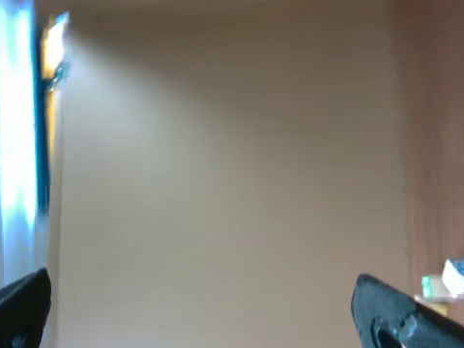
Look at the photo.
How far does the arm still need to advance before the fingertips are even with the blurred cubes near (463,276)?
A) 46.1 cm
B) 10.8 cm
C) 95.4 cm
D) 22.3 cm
D
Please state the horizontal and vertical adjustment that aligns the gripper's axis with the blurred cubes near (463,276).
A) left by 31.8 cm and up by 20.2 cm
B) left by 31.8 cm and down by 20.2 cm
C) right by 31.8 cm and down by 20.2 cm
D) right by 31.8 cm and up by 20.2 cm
C
